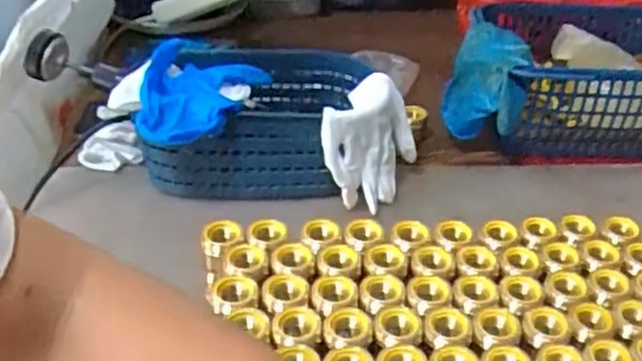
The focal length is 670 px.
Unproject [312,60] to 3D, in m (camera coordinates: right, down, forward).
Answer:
(-0.007, -0.123, 0.696)

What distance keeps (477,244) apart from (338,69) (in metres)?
0.270

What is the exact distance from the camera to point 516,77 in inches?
24.71

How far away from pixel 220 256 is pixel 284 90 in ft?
0.895

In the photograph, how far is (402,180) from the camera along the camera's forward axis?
2.193 feet

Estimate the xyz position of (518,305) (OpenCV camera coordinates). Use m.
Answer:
(0.135, 0.085, 0.446)

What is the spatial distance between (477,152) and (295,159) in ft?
0.698

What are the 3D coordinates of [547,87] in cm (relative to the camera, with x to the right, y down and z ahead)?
(21.7, -8.9, 62.6)

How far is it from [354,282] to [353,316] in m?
0.027

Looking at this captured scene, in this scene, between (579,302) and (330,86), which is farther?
(330,86)

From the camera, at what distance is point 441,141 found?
717 millimetres

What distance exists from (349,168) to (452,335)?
8.29 inches

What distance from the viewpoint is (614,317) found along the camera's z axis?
0.436 m

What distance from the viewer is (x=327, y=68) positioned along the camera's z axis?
0.695 m

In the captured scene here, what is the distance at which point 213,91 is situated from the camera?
0.596 metres

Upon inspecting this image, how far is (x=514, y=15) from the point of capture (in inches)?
30.12

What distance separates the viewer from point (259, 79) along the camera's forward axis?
2.157ft

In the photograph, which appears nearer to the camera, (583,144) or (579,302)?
(579,302)

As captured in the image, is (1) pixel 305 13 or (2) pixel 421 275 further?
(1) pixel 305 13

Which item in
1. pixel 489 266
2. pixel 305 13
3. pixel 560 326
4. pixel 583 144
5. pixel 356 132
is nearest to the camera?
pixel 560 326

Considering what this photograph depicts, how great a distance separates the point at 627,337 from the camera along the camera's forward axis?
425 millimetres

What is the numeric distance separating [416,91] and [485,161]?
10.8cm

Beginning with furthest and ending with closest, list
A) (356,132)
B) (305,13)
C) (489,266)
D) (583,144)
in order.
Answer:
(305,13), (583,144), (356,132), (489,266)
